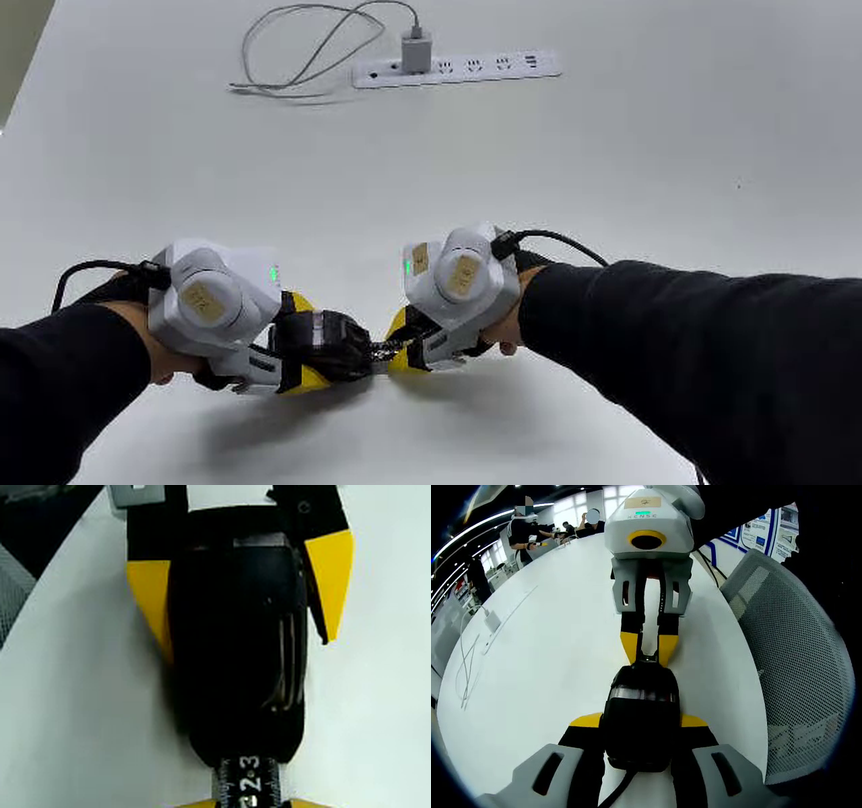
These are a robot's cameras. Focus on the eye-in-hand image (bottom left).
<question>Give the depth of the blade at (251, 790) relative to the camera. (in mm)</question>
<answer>118 mm</answer>
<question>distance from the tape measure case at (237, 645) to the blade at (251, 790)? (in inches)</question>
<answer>2.2 in</answer>
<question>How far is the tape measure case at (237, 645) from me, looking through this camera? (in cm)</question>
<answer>10.7 cm</answer>
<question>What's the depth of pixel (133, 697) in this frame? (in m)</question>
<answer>0.172 m</answer>
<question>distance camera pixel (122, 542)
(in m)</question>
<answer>0.279 m</answer>
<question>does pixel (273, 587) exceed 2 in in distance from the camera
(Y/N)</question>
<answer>Y</answer>
